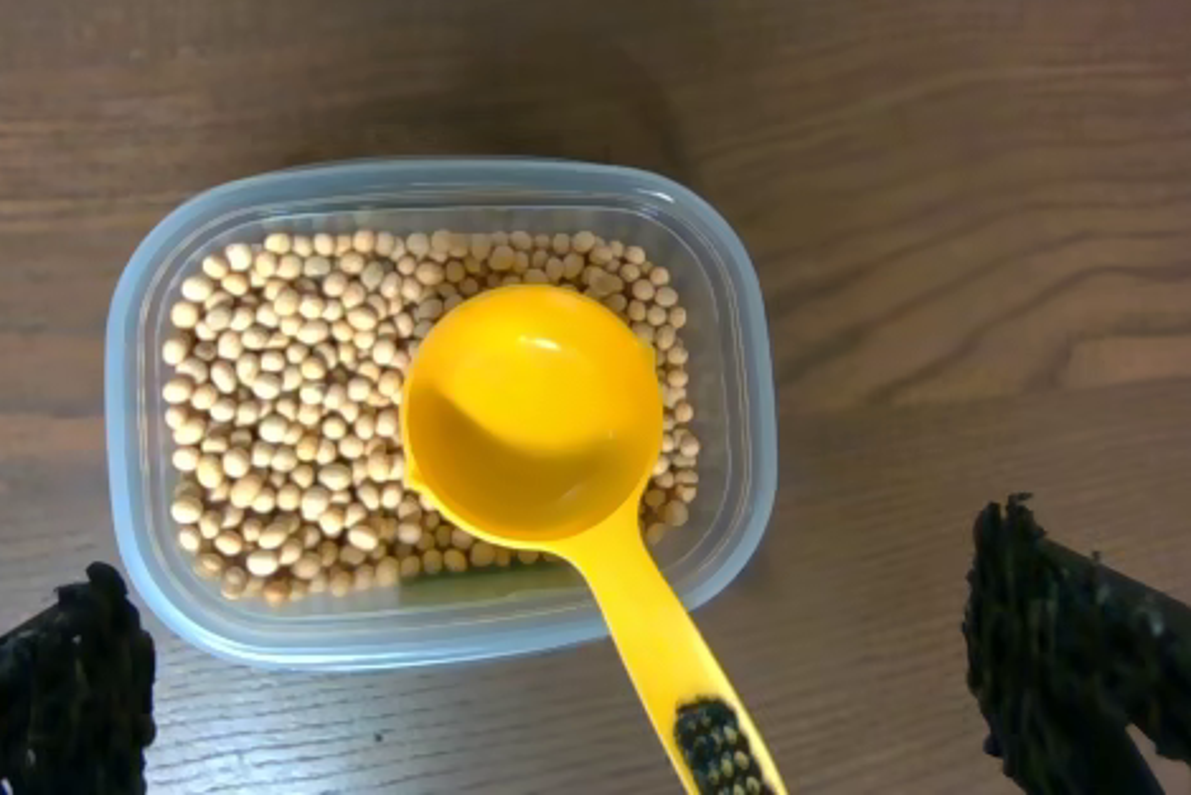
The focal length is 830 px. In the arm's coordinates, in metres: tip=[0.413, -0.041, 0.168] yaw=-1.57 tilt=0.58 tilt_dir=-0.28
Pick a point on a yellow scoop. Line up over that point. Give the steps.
Yellow scoop: at (532, 387)
Spot straight below the gripper: (445, 525)
Offset right in the image ≈ 0.020 m
Offset up in the image ≈ 0.036 m
Image right, in the arm's axes = (cos(yaw), sin(yaw)) = (cos(-1.57), sin(-1.57)) = (0.001, -1.000)
Image up, in the arm's axes = (-sin(yaw), cos(yaw)) = (1.000, 0.001)
Move = offset right × image right + offset up × image up = 0.020 × (0.001, -1.000) + 0.036 × (1.000, 0.001) = (0.036, -0.020) m
Goal = tip + move = (0.413, -0.041) + (0.036, -0.020) = (0.449, -0.061) m
Distance to move = √(0.036² + (-0.020)²) = 0.041 m
Lined up before moving (within 0.02 m)? 0.041 ≥ 0.02, so no
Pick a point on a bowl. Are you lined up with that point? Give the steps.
Bowl: at (504, 613)
Spot straight below the gripper: (445, 525)
Offset right in the image ≈ 0.014 m
Offset up in the image ≈ -0.020 m
Image right, in the arm's axes = (cos(yaw), sin(yaw)) = (cos(-1.57), sin(-1.57)) = (0.001, -1.000)
Image up, in the arm's axes = (-sin(yaw), cos(yaw)) = (1.000, 0.001)
Move = offset right × image right + offset up × image up = 0.014 × (0.001, -1.000) + (-0.020) × (1.000, 0.001) = (-0.020, -0.014) m
Goal = tip + move = (0.413, -0.041) + (-0.020, -0.014) = (0.393, -0.055) m
Distance to move = √((-0.020)² + (-0.014)²) = 0.024 m
Lined up (within 0.02 m)? 0.024 ≥ 0.02, so no
